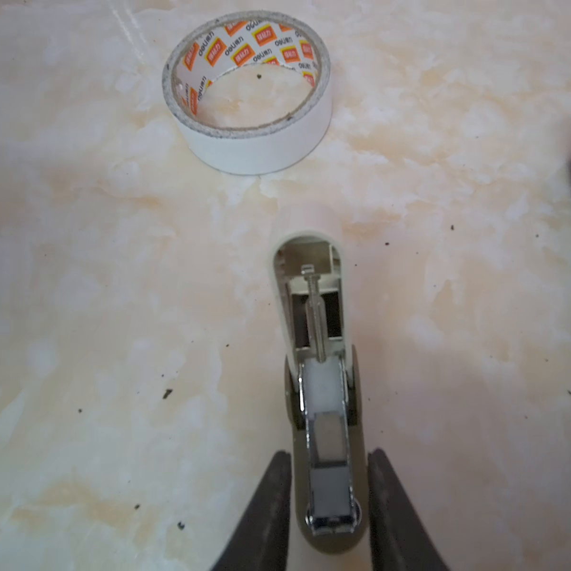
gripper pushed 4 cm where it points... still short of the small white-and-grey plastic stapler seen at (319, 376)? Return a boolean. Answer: False
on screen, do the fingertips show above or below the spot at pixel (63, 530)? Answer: The fingertips appear above the spot at pixel (63, 530) in the shot.
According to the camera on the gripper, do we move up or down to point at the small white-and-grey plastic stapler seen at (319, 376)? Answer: Direction: up.
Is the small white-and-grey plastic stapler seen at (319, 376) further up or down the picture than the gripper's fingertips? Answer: The small white-and-grey plastic stapler seen at (319, 376) is further up in the picture.
